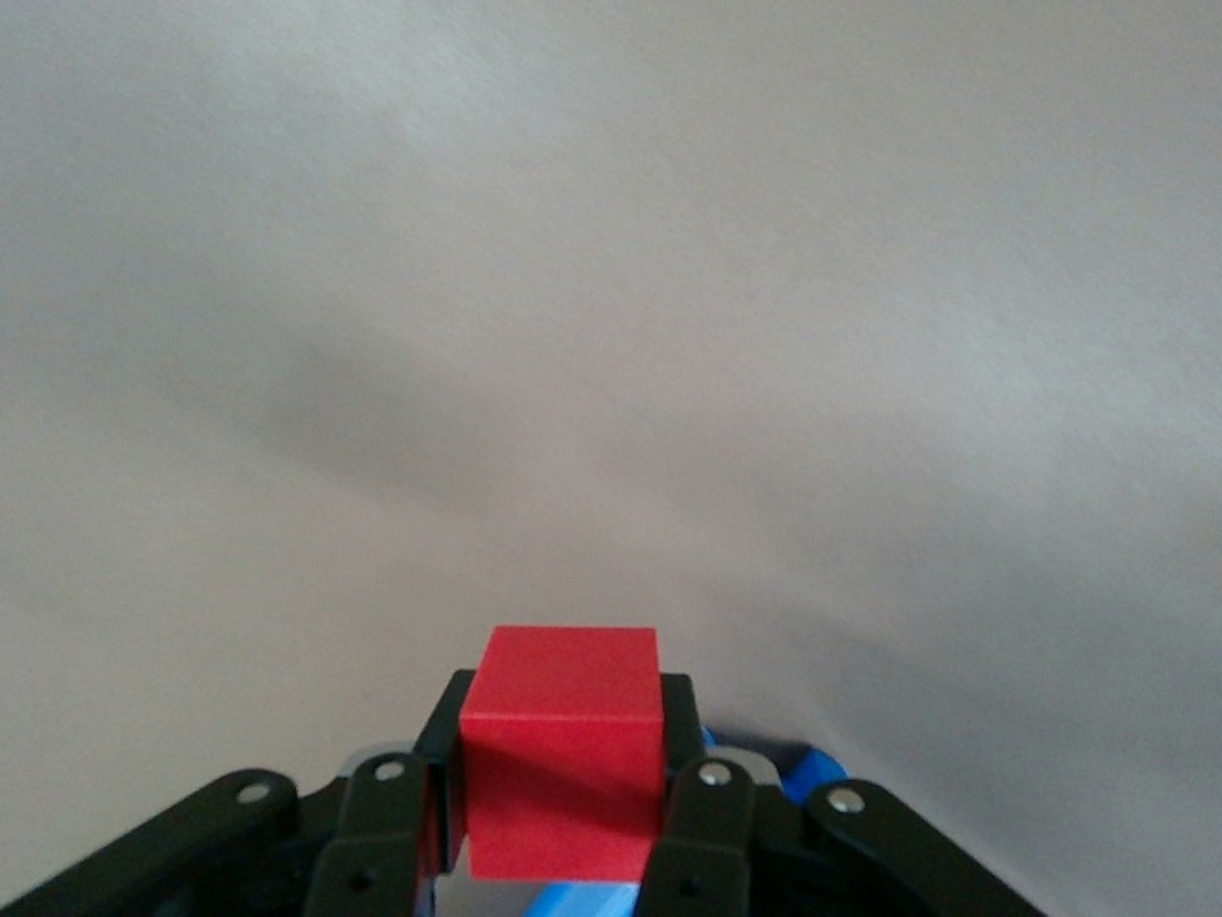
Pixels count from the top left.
**Question:** How much is the width of the red cube in centimetres? Answer in JSON.
**Answer:** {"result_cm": 3.4}

